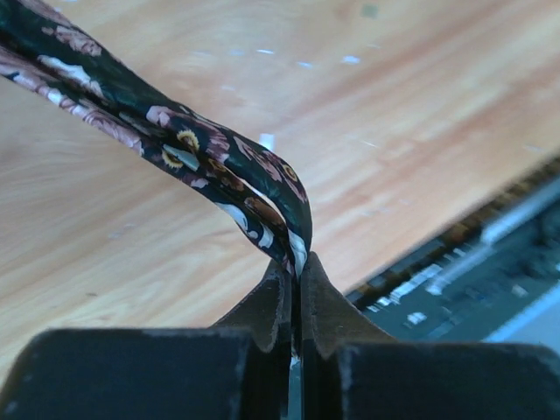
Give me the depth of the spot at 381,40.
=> 19.7 cm
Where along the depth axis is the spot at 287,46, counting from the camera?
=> 18.3 cm
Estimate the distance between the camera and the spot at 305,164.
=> 21.0 cm
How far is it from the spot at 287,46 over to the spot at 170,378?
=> 17.8 cm
